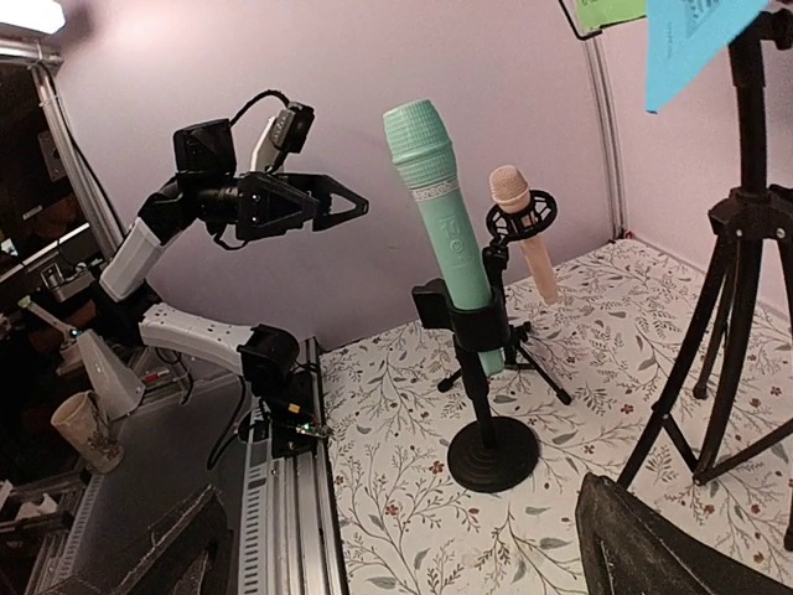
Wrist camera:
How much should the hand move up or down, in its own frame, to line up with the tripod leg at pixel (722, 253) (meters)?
Up 0.020 meters.

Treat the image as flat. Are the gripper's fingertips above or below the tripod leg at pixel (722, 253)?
Below.

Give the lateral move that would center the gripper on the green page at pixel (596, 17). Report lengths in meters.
Right 0.180 meters.

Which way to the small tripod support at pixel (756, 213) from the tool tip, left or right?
Right.

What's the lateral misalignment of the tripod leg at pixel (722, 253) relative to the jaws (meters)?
Right 0.207 meters.

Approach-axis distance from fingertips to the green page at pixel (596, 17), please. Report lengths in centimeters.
31.2 centimeters.

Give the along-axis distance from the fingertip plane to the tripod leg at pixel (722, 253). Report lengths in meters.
0.142 meters.

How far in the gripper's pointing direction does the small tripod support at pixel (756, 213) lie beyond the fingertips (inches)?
5.2 inches.

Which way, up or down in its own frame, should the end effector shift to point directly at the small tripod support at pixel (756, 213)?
Up.

